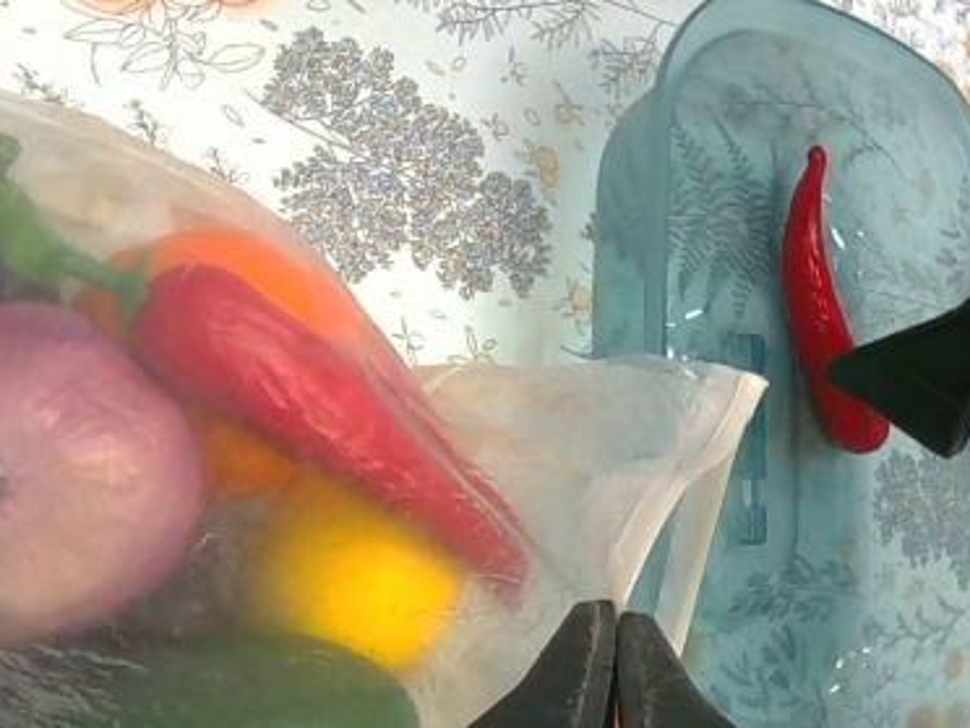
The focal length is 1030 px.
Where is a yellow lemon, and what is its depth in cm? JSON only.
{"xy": [350, 577], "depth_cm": 27.6}
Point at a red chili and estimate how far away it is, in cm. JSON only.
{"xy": [217, 343], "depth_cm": 24.9}
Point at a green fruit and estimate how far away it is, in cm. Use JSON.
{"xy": [217, 716], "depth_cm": 24.1}
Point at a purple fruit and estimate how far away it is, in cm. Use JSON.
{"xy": [3, 473], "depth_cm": 21.6}
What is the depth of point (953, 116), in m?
0.52
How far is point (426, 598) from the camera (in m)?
0.29
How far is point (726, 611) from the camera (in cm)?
50.9
